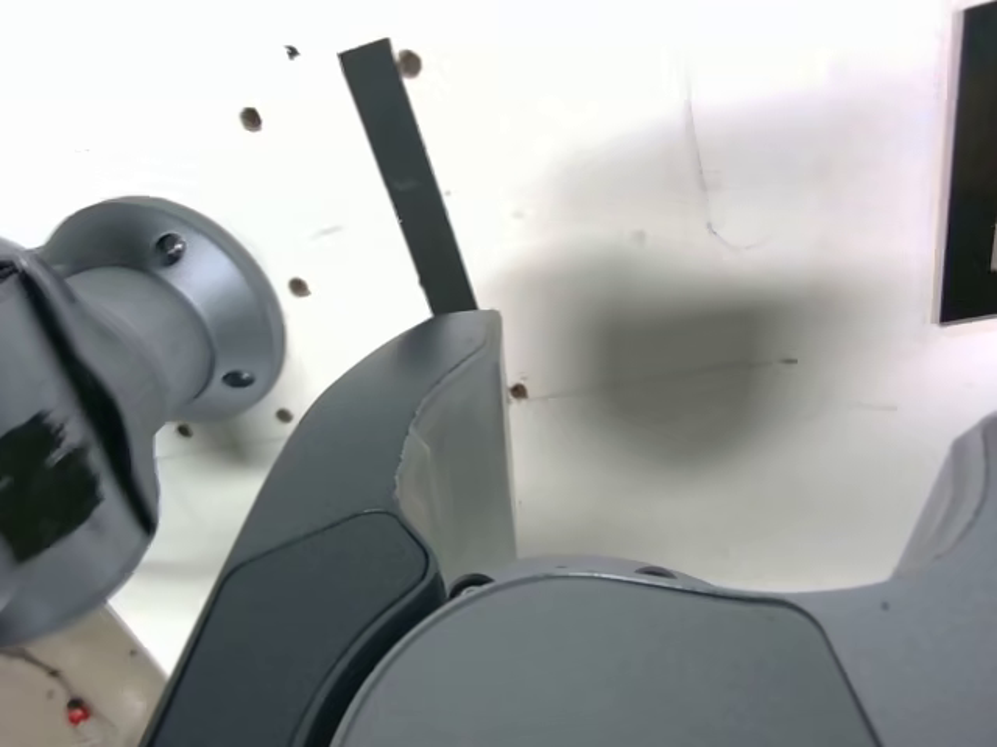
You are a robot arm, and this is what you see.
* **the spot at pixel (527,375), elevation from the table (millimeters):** 0
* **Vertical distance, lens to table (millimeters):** 226
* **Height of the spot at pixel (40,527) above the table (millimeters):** 111
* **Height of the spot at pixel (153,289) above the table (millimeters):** 26
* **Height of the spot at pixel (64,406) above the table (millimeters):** 90
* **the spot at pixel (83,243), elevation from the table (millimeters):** 17
